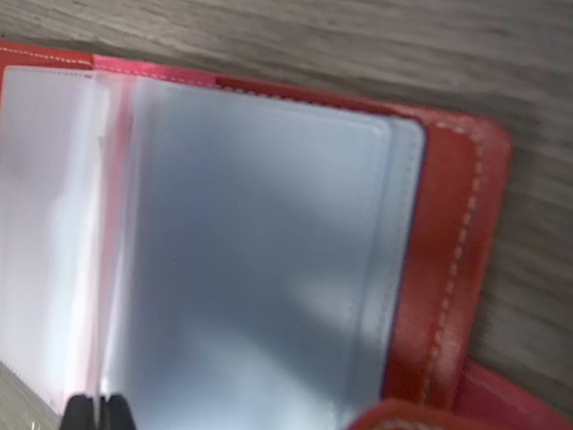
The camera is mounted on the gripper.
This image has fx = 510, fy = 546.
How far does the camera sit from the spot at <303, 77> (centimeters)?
roughly 11.5 cm
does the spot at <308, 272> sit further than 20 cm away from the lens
no
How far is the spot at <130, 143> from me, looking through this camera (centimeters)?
roughly 13.1 cm
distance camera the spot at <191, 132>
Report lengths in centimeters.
roughly 12.3 cm
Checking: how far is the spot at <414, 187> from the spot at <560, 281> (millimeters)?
roughly 25 mm
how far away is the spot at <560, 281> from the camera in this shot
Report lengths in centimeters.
roughly 10.6 cm
